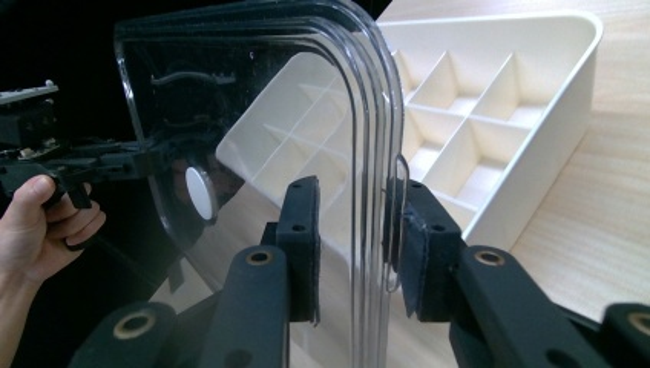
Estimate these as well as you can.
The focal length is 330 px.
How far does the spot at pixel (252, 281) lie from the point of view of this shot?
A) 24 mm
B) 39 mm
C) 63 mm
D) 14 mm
C) 63 mm

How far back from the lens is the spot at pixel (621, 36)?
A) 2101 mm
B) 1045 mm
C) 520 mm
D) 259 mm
D) 259 mm

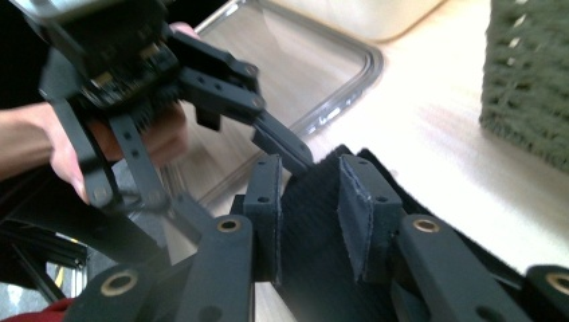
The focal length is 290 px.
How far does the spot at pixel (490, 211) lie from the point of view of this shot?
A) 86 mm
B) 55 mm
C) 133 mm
C) 133 mm

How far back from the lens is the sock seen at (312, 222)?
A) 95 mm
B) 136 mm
B) 136 mm

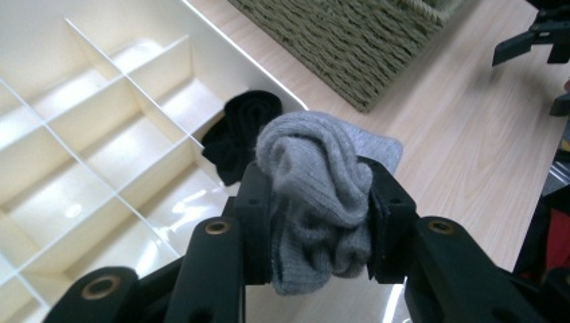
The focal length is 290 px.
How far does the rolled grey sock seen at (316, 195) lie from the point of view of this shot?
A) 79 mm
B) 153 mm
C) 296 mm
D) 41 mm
A) 79 mm

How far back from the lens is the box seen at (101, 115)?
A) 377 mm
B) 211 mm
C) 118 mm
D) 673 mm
B) 211 mm

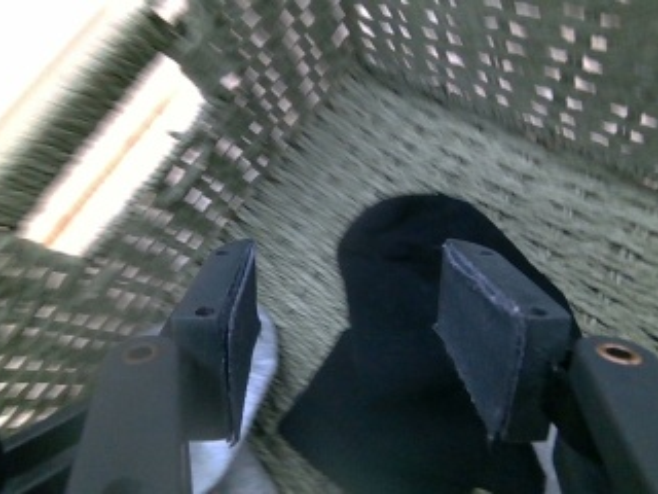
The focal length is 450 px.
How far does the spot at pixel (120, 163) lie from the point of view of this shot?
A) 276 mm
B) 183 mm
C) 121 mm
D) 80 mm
A) 276 mm

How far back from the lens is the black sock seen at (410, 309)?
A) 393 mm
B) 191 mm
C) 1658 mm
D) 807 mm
B) 191 mm

